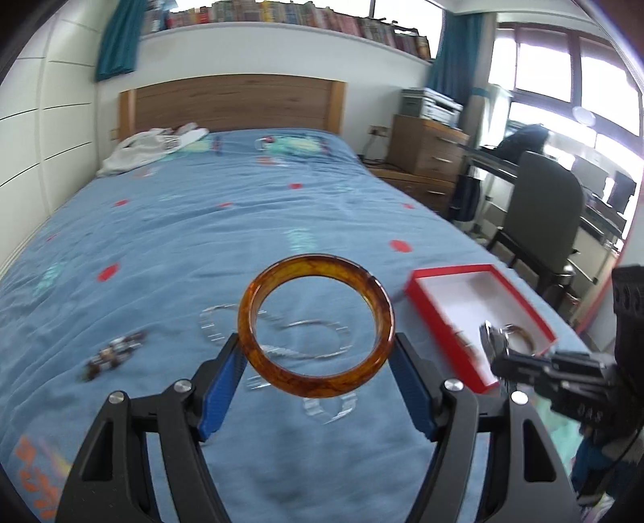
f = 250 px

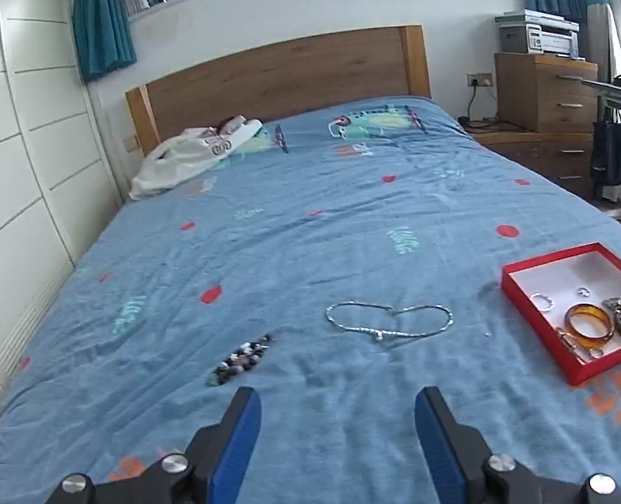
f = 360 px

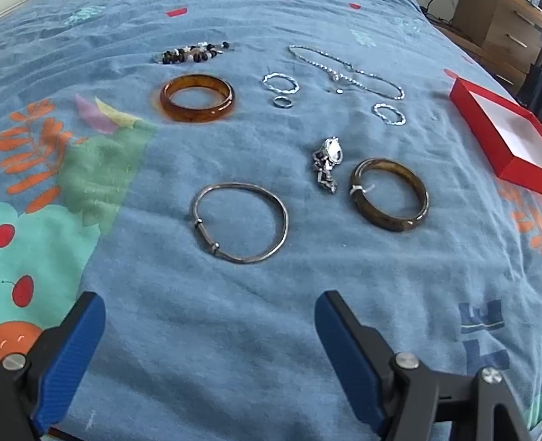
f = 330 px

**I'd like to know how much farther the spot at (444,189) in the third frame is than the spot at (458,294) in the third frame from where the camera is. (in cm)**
6.4 centimeters

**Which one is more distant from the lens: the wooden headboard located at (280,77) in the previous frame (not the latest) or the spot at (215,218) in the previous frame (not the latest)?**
the wooden headboard located at (280,77) in the previous frame (not the latest)

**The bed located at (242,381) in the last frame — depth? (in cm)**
16.2 centimeters

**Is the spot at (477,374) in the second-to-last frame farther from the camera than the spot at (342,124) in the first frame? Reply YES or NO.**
NO

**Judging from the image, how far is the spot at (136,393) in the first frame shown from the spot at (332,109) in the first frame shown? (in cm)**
179.5 centimeters

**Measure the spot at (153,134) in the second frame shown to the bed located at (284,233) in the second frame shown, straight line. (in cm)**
144.0 centimeters

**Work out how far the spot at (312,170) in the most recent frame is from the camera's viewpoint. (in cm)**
27.7 centimeters

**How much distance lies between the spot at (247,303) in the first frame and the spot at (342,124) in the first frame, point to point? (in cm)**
185.2 centimeters

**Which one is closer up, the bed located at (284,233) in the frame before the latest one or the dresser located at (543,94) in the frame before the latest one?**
the bed

